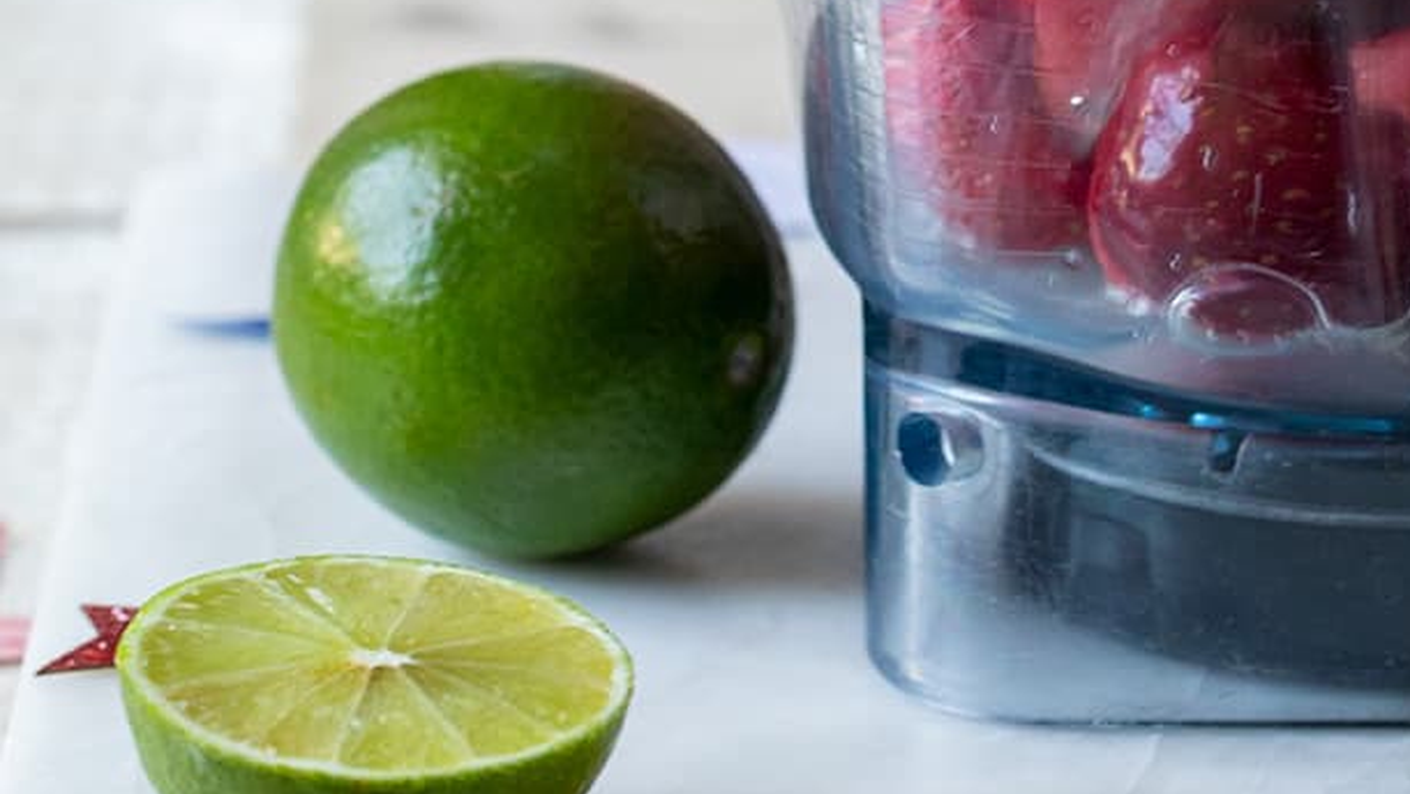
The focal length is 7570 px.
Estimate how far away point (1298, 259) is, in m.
0.679
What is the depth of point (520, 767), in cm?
66.4
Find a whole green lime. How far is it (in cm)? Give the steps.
Position in the image: (529, 308)
Endpoints: (289, 227), (778, 391)
Span in the image = sqrt((778 - 289)^2 + (391 - 227)^2) = 516 px
Actual span ≈ 5.0 cm
Distance from the camera = focal length * actual span / span in the image = 7570 * 5.0 / 516 = 73.4 cm
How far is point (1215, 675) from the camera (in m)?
0.710
